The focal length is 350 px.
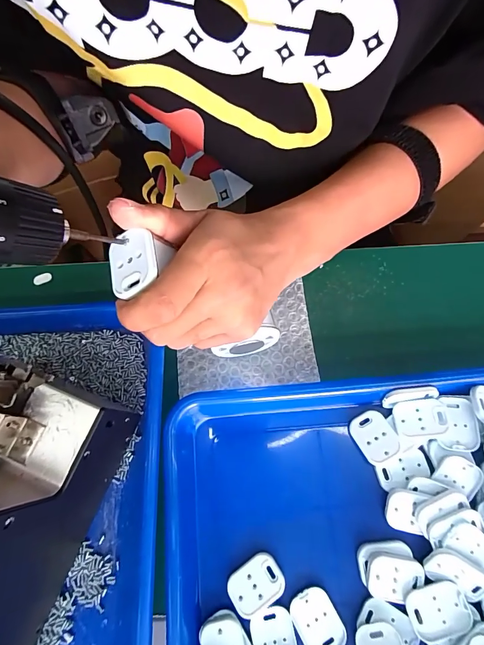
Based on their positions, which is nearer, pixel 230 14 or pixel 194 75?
pixel 230 14

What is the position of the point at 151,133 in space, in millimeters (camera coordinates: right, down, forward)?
(-88, -183, 339)

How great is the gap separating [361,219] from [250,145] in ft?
0.334

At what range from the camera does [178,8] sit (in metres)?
0.197

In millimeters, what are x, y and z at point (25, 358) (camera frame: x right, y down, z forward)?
(-199, 33, 322)

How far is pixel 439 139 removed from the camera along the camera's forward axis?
0.267 metres

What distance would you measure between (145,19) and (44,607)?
1.284 feet

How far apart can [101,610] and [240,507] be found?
12.4 centimetres

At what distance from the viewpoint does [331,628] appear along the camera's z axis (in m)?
0.246

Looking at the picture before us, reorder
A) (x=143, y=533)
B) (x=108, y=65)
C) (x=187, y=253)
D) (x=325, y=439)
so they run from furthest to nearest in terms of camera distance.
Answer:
1. (x=325, y=439)
2. (x=143, y=533)
3. (x=108, y=65)
4. (x=187, y=253)

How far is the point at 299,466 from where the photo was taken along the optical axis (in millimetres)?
285

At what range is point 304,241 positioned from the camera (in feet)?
0.832

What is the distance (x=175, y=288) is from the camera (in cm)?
18.3

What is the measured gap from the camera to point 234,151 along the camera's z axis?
27.3 centimetres

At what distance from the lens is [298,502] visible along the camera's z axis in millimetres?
276

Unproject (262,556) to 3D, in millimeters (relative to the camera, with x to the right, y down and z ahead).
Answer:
(15, 174, 261)

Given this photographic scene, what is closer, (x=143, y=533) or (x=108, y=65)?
(x=108, y=65)

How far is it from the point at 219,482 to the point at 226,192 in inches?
10.21

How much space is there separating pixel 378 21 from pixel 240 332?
0.186 metres

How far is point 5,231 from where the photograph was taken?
0.131 metres

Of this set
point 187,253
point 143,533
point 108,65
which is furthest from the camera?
point 143,533

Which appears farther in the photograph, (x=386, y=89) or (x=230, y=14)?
(x=386, y=89)

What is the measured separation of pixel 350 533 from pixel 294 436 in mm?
81
